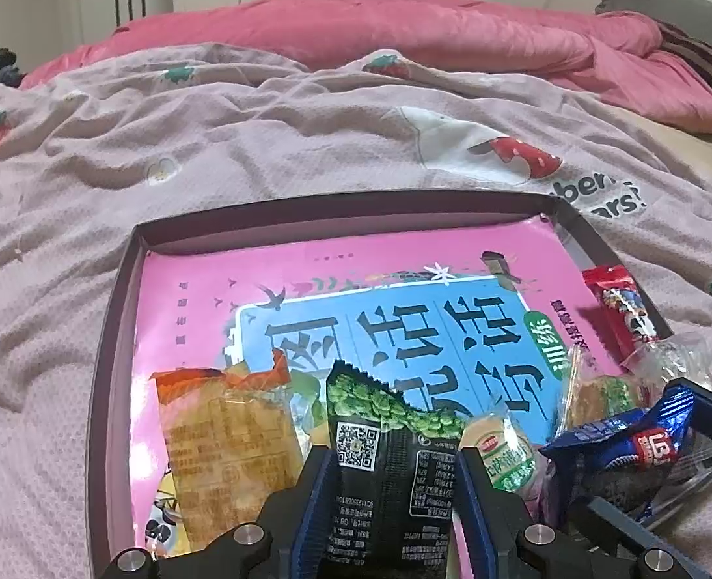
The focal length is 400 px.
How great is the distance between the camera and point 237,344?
0.655 feet

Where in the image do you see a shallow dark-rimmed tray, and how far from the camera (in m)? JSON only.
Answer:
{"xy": [342, 205], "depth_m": 0.254}

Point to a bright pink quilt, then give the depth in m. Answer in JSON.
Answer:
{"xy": [407, 32], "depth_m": 0.567}

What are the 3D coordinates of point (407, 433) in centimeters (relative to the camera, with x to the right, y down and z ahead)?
(1.5, 4.2, 11.3)

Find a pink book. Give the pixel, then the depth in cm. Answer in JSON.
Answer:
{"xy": [342, 312], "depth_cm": 21.8}

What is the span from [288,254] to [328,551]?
0.596 feet

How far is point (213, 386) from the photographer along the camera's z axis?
0.395 feet

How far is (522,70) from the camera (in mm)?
689

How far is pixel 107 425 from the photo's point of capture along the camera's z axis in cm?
14.3

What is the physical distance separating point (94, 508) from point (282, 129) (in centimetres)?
33.9

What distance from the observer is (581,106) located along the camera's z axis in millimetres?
490

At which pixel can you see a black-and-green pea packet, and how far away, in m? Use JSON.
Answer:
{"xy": [388, 495], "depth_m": 0.103}

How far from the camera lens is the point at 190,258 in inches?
9.28

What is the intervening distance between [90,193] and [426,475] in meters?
0.340

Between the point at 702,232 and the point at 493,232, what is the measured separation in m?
0.249

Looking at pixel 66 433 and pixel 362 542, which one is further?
pixel 66 433

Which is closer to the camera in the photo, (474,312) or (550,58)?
(474,312)

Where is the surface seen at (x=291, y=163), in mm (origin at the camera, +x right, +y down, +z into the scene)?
(-54, -105, 319)

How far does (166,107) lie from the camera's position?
1.190 ft

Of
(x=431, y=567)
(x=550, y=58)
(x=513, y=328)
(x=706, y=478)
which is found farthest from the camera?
(x=550, y=58)

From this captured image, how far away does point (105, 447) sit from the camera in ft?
0.442

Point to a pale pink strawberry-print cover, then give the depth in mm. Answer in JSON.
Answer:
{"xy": [82, 202], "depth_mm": 274}

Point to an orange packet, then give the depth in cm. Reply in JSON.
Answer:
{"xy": [232, 443], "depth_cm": 11.0}
